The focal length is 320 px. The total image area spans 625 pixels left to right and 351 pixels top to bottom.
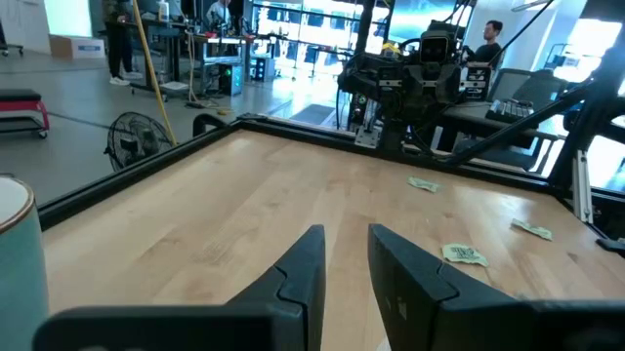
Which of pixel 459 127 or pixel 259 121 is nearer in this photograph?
pixel 259 121

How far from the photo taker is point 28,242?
0.186 m

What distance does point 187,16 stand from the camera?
3.912 m

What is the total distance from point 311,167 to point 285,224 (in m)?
0.221

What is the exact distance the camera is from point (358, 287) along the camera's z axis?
334mm

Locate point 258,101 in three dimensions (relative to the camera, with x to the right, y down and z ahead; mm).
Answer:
(-694, -945, 3852)

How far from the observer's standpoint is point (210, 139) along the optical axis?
2.184 feet

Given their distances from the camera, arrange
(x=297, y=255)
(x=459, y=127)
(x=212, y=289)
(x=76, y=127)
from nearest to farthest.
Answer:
(x=297, y=255)
(x=212, y=289)
(x=459, y=127)
(x=76, y=127)

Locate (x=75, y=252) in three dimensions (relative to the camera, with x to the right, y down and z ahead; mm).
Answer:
(-245, 75, 320)

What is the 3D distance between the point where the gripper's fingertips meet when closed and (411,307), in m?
0.042

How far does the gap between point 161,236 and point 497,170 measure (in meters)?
0.728

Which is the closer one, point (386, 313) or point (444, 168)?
point (386, 313)

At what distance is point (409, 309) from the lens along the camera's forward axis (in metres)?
0.072

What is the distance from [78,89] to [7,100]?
1.648m

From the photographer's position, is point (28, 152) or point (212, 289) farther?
point (28, 152)

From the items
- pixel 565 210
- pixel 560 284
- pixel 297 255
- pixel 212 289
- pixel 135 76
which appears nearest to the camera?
pixel 297 255

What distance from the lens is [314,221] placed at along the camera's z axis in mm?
443

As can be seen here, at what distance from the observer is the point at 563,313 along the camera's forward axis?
0.035 metres

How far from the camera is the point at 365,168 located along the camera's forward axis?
0.667 meters

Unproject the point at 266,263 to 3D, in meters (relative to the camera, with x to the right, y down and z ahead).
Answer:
(-0.054, 0.093, 0.347)

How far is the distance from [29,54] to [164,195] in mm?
7228

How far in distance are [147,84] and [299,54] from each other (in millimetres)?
2140

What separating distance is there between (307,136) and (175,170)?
1.112 ft

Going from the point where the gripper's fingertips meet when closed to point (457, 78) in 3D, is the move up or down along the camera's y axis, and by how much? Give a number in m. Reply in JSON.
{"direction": "up", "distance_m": 0.186}

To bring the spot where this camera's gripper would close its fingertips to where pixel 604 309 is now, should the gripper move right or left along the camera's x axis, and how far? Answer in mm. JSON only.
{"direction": "right", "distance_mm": 22}

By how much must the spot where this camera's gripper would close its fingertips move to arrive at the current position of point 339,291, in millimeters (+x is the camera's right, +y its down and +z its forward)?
(15, 96, 216)

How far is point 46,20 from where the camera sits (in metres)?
4.715
